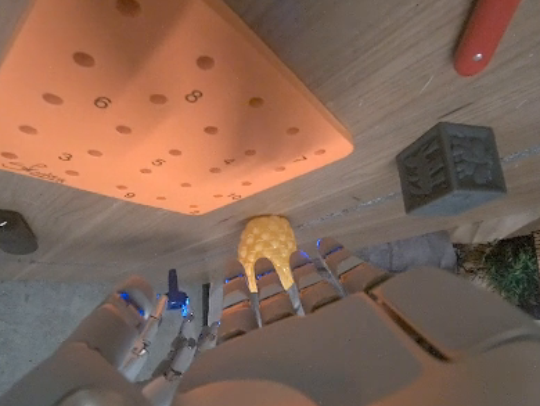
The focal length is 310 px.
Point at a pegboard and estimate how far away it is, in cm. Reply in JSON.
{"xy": [147, 108], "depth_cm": 18.5}
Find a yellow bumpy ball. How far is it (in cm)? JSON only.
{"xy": [267, 234], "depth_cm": 39.4}
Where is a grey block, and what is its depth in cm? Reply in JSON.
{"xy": [449, 164], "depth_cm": 23.2}
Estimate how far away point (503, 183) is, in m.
0.24
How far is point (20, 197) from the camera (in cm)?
30.8
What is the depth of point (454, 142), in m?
0.24
